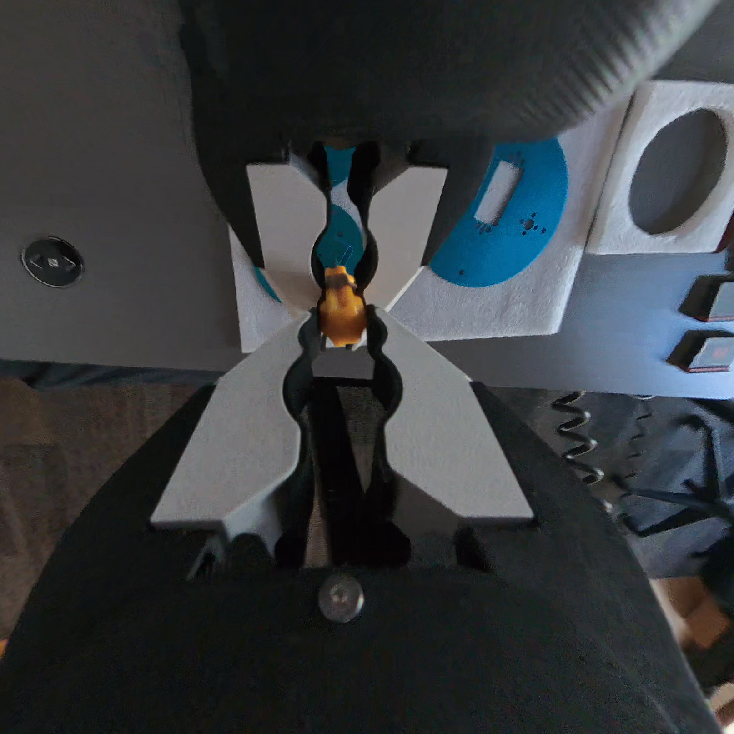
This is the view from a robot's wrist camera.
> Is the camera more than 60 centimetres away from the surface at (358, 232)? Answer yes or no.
no
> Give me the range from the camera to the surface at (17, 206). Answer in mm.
203 millimetres
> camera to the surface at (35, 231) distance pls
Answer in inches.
8.3 inches
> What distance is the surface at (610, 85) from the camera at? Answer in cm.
3.6 centimetres
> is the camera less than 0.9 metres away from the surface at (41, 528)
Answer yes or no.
no
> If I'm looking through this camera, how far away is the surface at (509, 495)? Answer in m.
0.071 metres
